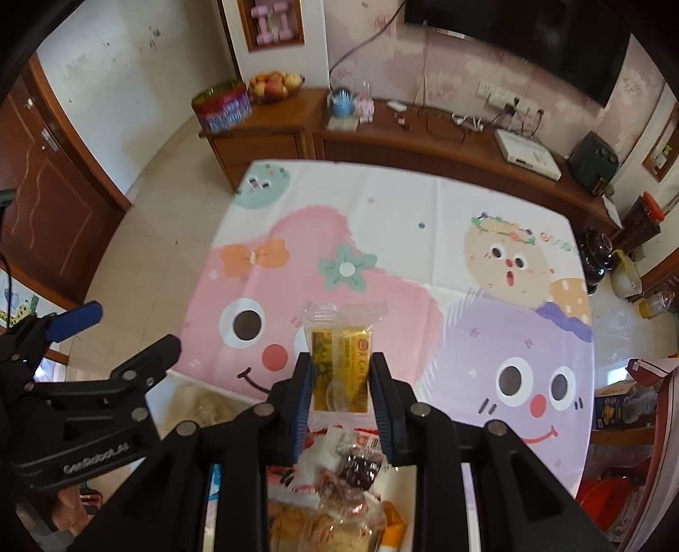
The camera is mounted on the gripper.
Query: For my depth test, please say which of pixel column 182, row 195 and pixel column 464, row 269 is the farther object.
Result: Out of pixel column 182, row 195 and pixel column 464, row 269, the one further from the camera is pixel column 182, row 195.
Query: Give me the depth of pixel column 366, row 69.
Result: Looking through the camera, pixel column 366, row 69 is about 0.913 metres away.
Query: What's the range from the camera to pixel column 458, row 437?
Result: By my estimate, pixel column 458, row 437 is 0.068 metres from the camera.
